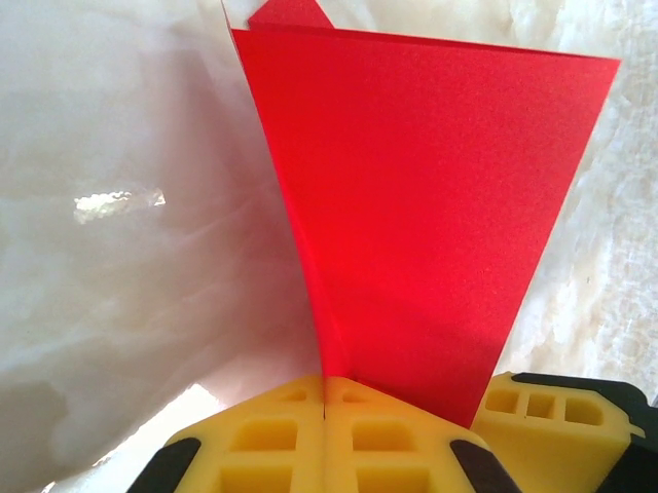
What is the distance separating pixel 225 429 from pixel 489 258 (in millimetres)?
62

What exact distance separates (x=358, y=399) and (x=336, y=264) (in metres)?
0.03

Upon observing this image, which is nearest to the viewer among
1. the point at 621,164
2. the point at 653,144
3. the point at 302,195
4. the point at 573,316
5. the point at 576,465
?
the point at 302,195

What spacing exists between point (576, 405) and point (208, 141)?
12.3 cm

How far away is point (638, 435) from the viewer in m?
0.10

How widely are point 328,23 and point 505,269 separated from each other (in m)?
0.08

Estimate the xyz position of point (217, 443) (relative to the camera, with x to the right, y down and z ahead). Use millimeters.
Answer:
(-16, 30, 63)

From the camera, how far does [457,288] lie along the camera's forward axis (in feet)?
0.29

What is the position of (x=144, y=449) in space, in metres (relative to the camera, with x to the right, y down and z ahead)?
(-0.042, 0.047, 0.095)

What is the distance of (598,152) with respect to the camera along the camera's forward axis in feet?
0.82

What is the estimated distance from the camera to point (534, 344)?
0.22 meters

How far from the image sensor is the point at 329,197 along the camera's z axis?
0.08 metres

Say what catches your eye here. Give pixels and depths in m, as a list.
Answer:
- paper [432, 205]: 0.082 m

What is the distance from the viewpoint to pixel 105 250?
0.08 metres

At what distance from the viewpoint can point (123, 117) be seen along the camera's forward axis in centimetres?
8.3

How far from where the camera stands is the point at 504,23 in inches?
6.59

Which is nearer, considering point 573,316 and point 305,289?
point 305,289

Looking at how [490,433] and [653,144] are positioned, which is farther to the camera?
[653,144]
